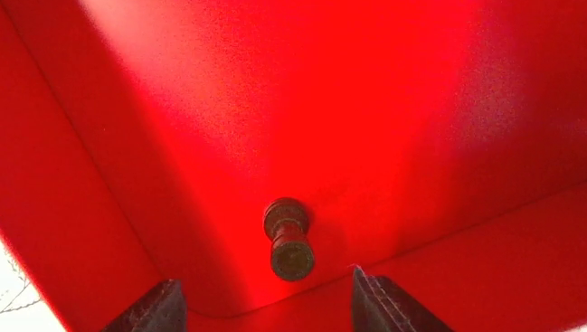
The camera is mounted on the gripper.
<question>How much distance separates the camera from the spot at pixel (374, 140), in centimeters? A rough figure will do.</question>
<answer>The spot at pixel (374, 140) sits about 14 cm away.</answer>
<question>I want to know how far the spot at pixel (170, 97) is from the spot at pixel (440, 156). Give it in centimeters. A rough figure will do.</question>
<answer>Around 10 cm, point to point.</answer>
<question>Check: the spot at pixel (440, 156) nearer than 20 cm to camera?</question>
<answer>yes</answer>
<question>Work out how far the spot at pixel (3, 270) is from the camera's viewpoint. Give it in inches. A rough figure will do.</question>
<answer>6 in or so.</answer>
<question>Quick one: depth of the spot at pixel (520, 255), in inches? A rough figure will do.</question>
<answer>The depth is 5 in.</answer>
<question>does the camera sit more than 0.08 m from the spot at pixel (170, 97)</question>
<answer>yes</answer>
